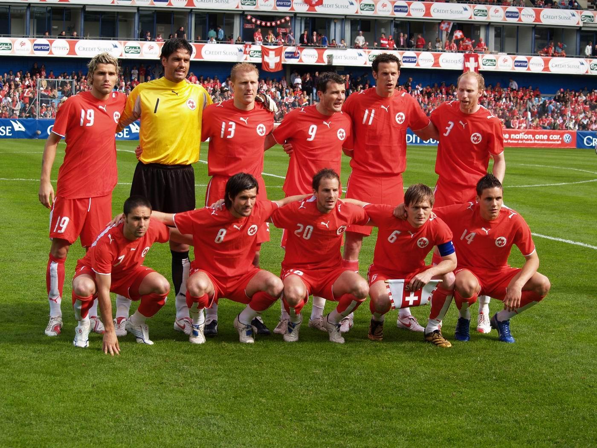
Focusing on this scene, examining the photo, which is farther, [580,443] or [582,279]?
[582,279]

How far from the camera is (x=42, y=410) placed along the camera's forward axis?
4277mm

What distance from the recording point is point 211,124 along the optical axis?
632 centimetres

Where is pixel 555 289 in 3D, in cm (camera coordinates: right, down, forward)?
(264, 67, 779)

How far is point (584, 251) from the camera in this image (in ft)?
32.3

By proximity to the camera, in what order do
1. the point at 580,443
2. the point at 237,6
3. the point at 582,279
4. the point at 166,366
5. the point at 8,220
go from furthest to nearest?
the point at 237,6
the point at 8,220
the point at 582,279
the point at 166,366
the point at 580,443

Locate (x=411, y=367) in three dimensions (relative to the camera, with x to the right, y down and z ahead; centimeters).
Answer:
(78, 99, 527)

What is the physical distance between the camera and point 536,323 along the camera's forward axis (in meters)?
6.51

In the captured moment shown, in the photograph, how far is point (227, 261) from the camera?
5.85 metres

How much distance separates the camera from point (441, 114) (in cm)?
696

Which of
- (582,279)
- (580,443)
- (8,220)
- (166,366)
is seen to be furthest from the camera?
(8,220)

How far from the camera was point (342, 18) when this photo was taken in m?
47.4

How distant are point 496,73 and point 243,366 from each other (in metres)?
48.2

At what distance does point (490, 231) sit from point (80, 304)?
10.5ft

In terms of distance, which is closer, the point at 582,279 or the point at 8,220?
the point at 582,279

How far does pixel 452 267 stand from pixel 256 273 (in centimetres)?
149

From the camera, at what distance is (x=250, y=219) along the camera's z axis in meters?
5.77

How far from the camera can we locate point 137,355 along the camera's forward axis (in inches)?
211

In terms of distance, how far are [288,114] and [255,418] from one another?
3.09m

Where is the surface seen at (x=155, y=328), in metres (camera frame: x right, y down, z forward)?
(-1.16, 0.85, 6.17)

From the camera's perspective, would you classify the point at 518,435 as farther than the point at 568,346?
No

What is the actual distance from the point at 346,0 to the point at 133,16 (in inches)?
513

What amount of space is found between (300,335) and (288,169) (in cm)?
149
